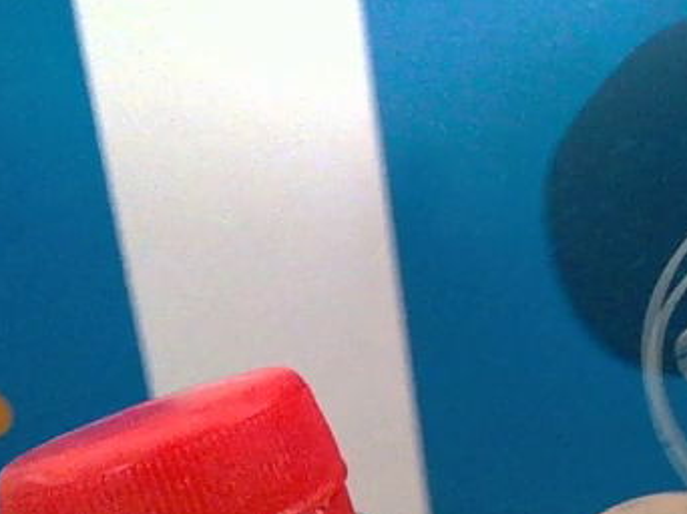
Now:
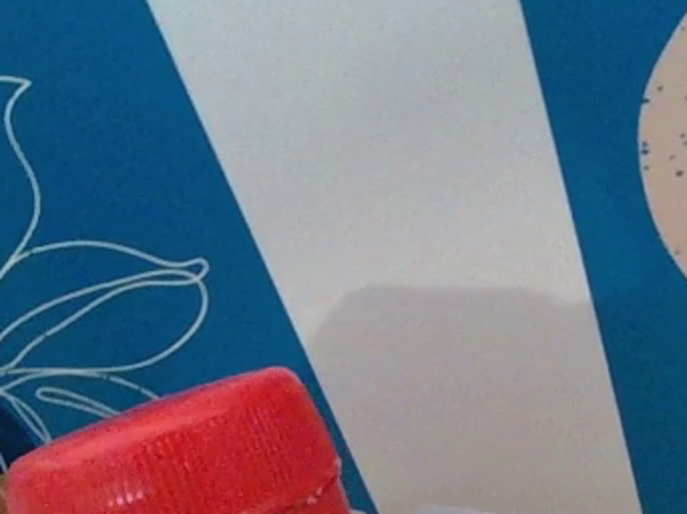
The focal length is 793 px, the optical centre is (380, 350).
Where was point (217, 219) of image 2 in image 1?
out of view
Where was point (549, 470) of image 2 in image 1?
out of view
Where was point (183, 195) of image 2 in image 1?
out of view
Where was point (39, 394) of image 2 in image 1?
out of view
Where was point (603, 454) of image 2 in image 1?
out of view
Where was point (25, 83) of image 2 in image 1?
out of view
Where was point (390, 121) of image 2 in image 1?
out of view
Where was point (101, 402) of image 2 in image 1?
out of view
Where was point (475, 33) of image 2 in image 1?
out of view
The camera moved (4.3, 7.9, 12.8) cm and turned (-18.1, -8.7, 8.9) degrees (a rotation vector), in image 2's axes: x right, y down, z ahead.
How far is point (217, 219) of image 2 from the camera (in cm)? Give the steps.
In image 1: out of view, so can't triangulate
Depth ≈ 31.8 cm
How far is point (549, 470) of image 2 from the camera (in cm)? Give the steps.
In image 1: out of view, so can't triangulate
Depth ≈ 36.6 cm
